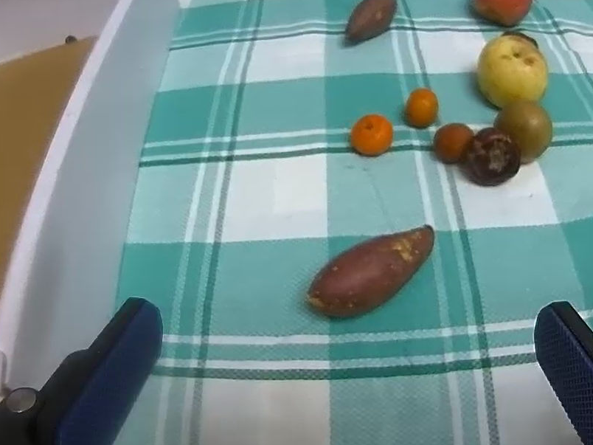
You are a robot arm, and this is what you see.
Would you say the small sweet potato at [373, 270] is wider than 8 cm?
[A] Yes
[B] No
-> B
